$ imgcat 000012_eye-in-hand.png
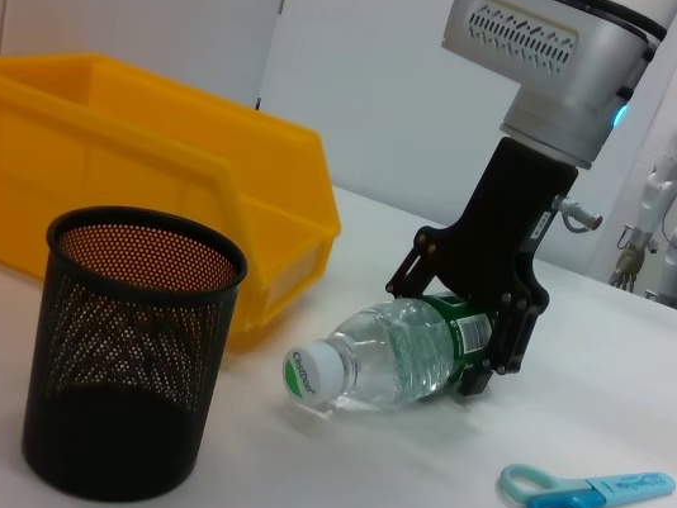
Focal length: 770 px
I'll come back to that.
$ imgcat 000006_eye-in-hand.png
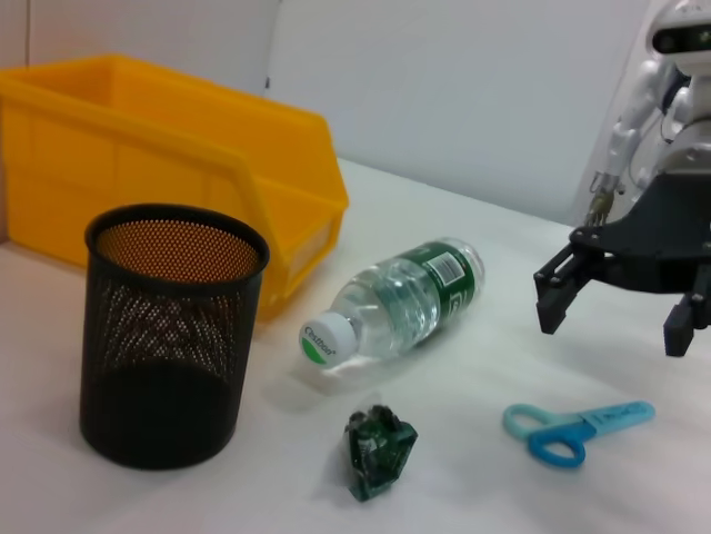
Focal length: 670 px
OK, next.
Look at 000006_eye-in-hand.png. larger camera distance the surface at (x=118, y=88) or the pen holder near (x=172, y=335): The surface at (x=118, y=88)
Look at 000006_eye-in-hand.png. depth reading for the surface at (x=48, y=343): 39.6 cm
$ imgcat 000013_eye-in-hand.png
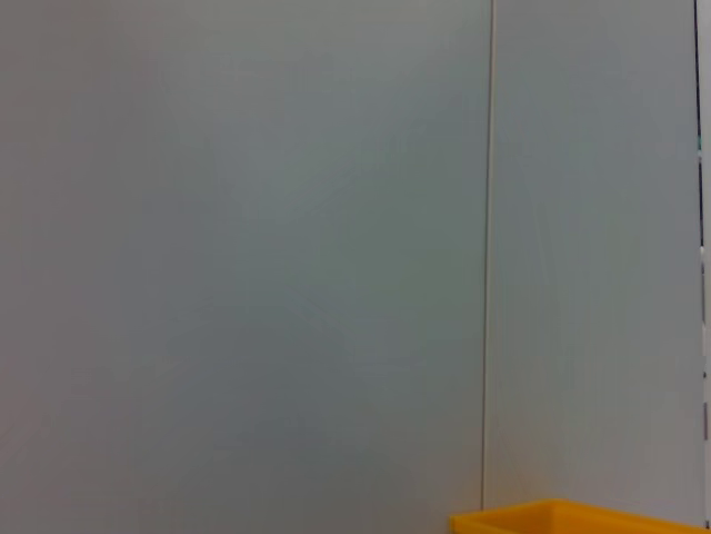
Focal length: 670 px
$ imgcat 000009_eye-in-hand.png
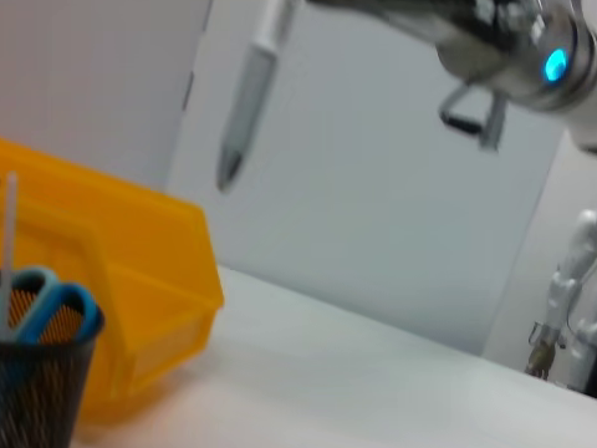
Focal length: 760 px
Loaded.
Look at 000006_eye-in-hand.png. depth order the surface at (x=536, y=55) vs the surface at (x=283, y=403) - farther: The surface at (x=536, y=55)
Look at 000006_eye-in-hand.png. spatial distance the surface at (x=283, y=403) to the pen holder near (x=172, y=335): 11.2 cm
